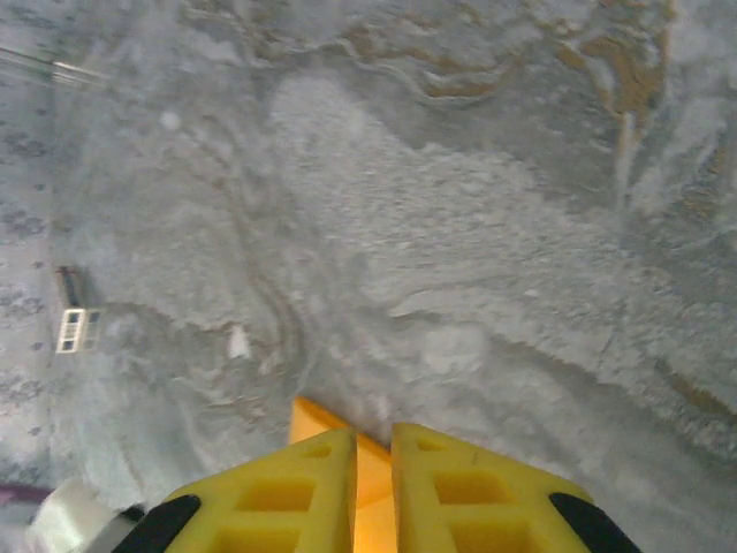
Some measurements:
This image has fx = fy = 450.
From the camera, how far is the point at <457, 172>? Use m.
0.138 meters
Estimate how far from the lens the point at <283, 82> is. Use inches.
8.2 inches
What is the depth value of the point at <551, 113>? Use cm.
11.7 centimeters
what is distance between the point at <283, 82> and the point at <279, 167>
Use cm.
4.0 centimeters
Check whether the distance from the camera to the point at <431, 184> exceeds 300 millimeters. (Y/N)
N
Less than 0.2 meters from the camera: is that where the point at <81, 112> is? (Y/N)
N
